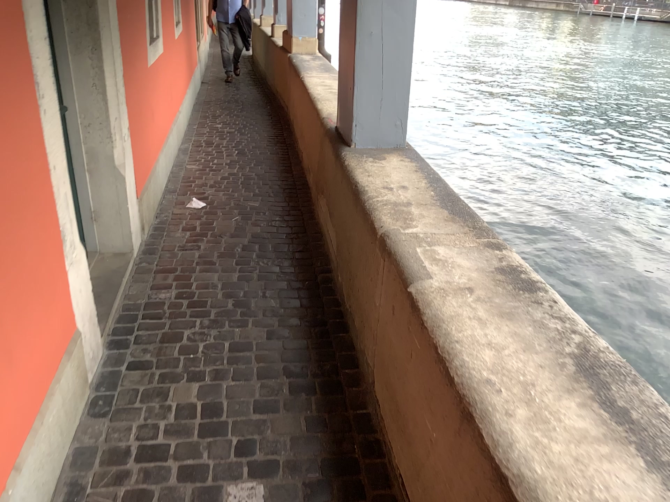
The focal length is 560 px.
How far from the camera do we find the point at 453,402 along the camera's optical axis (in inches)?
48.4

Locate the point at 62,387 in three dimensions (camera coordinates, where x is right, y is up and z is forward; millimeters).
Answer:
(-820, -417, 1713)

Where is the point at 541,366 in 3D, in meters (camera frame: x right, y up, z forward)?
(0.48, -0.26, 1.26)

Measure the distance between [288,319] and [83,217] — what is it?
110 cm

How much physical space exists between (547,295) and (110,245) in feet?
7.45

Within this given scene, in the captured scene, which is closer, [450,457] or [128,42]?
[450,457]

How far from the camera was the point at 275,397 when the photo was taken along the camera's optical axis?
204 cm

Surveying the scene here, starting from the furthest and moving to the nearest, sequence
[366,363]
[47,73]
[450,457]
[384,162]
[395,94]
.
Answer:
[395,94] → [384,162] → [366,363] → [47,73] → [450,457]

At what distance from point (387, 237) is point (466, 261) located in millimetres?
293

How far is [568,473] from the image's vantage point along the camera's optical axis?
3.20 ft

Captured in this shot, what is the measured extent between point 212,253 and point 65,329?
1.38 meters

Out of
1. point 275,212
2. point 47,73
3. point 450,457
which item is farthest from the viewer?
point 275,212

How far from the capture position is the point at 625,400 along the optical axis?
3.83 ft

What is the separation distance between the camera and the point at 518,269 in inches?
68.5

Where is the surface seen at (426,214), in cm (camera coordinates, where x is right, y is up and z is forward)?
(36, 14, 208)

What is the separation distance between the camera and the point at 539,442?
104 cm

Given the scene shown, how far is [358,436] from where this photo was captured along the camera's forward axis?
1885 millimetres

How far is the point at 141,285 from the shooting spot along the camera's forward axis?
276cm

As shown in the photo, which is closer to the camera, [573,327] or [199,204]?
[573,327]

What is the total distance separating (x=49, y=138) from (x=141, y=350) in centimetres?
97

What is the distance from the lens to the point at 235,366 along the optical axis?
2.19 meters

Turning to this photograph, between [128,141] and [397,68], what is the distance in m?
1.40

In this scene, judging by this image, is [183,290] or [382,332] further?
[183,290]
